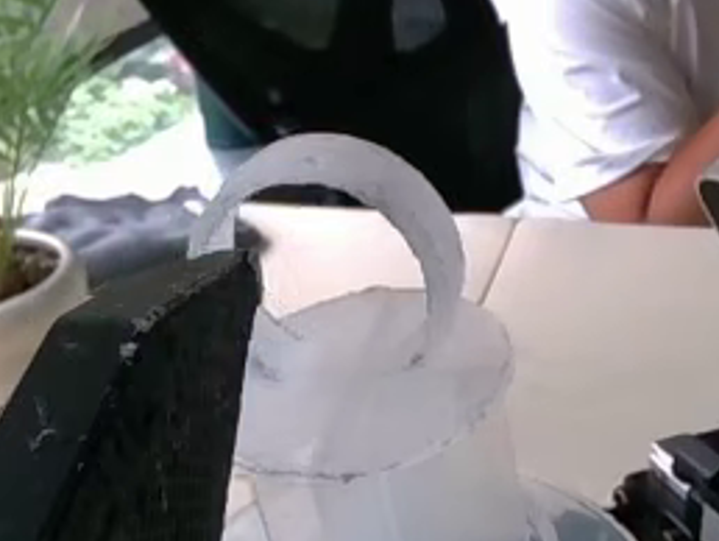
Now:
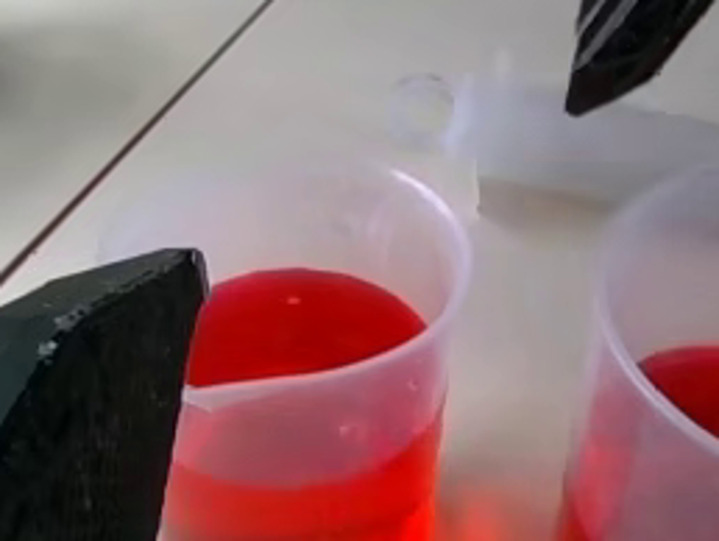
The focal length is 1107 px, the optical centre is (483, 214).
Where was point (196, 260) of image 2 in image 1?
on the gripper
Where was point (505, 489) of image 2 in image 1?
out of view
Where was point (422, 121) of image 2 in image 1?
out of view
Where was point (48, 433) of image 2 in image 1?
on the gripper
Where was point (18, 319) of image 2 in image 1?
on the gripper
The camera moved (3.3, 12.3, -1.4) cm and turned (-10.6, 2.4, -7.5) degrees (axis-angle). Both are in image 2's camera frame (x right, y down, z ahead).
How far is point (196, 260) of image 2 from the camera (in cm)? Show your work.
Match in image 1: it moves with the camera, so can't triangulate
Depth ≈ 10.1 cm
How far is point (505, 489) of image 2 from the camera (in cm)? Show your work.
Match in image 1: out of view, so can't triangulate
Depth ≈ 28.8 cm
